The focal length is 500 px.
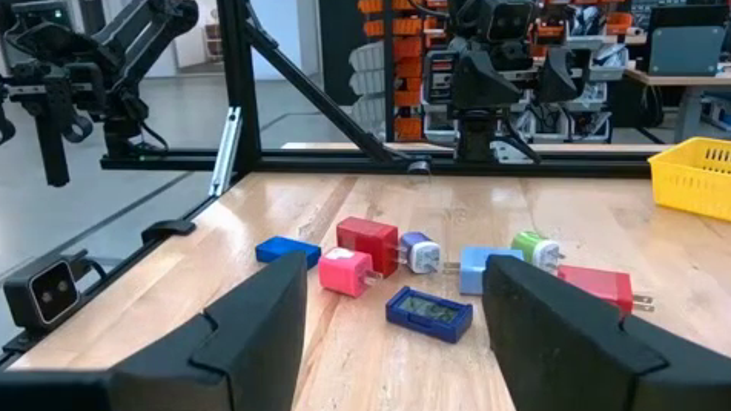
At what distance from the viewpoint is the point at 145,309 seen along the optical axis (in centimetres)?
43.7

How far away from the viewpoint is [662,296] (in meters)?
0.427

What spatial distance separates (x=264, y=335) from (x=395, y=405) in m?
0.276

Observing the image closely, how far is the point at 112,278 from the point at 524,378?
492 millimetres

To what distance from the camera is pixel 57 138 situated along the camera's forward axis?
626mm

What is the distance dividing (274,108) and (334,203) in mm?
4056

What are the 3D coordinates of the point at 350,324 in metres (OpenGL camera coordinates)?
(-0.012, -0.096, -0.406)

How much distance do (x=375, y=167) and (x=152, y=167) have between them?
391mm

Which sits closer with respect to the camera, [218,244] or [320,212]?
[218,244]

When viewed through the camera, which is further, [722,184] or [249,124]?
[249,124]

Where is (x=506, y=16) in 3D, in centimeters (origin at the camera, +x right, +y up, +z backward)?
(14.8, 20.1, -52.0)

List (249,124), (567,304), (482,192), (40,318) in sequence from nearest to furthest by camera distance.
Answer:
(567,304)
(40,318)
(482,192)
(249,124)

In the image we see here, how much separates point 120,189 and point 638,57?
10.010 ft

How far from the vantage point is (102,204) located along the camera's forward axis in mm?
2954

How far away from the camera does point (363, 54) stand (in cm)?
279.9

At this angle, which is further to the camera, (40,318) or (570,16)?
(570,16)

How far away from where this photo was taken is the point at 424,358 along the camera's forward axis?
0.365 m

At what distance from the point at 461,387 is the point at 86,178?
12.144ft

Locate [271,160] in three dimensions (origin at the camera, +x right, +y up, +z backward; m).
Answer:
(-0.155, 0.074, -0.802)

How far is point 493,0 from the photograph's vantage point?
0.523m

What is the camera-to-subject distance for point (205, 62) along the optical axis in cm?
453.6

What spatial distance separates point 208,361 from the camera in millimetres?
60

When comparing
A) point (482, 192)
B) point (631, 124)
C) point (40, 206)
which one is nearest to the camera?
point (482, 192)
